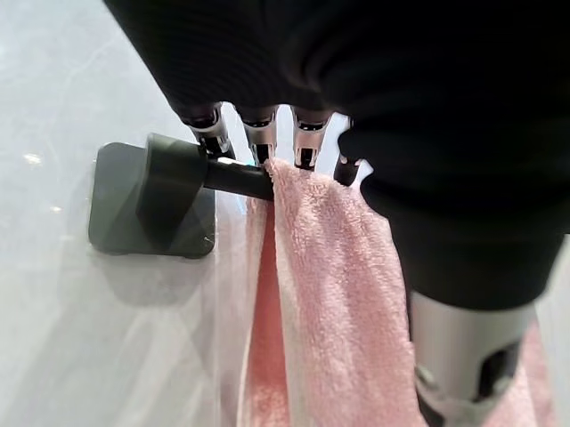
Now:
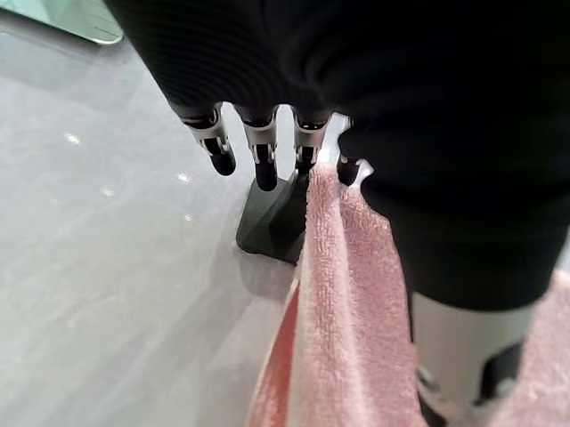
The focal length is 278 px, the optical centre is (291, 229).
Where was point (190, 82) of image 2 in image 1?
on the gripper
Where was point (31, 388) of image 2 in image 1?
out of view
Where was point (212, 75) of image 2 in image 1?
on the gripper
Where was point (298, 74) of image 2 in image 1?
on the gripper
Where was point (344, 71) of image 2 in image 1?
on the gripper
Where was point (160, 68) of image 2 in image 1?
on the gripper
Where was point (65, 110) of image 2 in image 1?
out of view
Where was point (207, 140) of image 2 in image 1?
on the gripper
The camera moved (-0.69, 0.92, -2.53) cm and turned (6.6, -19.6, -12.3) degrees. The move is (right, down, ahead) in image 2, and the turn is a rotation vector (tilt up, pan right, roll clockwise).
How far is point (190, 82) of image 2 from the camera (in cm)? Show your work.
Match in image 1: it moves with the camera, so can't triangulate
Depth ~ 8.1 cm
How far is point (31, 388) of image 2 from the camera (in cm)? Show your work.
Match in image 1: out of view, so can't triangulate
Depth ~ 15.9 cm
